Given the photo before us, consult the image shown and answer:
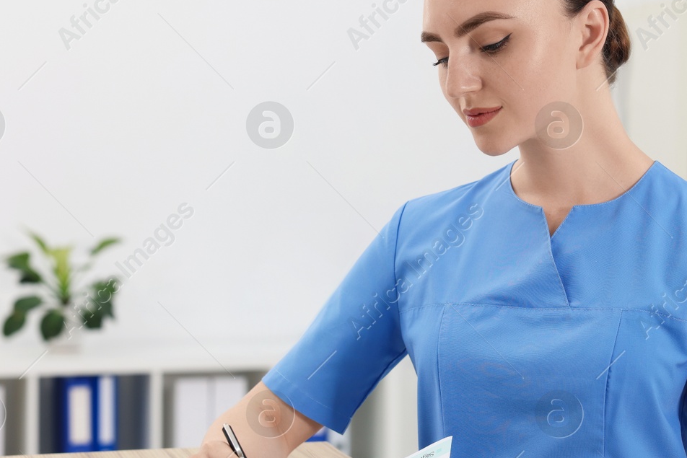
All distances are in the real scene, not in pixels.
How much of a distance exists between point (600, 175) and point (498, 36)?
0.22 meters

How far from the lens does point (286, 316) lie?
3.29 metres

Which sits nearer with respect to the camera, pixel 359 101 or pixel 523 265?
pixel 523 265

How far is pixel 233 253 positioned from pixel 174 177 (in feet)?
0.98

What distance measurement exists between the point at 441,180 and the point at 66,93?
122cm

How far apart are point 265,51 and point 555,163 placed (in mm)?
2156

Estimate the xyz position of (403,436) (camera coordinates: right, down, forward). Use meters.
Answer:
(0.18, 0.62, 2.95)

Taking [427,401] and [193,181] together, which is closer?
[427,401]

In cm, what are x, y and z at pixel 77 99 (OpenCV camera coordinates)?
(-80, -39, 310)

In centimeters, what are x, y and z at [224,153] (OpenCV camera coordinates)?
(-37, -24, 321)

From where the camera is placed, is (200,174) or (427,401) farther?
(200,174)

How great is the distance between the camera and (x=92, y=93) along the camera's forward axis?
3115mm

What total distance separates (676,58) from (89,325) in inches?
80.5

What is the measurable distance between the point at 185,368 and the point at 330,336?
1.65 meters

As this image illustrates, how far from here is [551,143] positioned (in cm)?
120

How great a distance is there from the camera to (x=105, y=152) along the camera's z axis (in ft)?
10.3

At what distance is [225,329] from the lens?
3236 mm

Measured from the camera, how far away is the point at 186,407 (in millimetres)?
2845

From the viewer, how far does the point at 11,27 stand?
305 cm

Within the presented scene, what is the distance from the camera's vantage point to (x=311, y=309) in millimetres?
3297

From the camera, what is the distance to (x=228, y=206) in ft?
10.6
